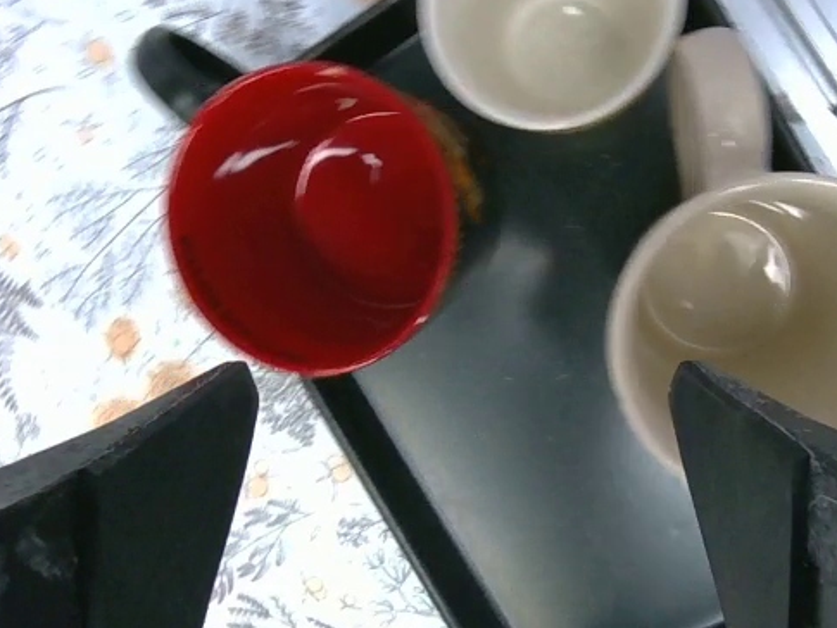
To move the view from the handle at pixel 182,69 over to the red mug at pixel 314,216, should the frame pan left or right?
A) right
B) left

A

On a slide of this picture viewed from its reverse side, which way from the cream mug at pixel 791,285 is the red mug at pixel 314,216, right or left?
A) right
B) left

A

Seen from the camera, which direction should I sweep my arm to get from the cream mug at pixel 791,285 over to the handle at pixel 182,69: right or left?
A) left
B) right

A

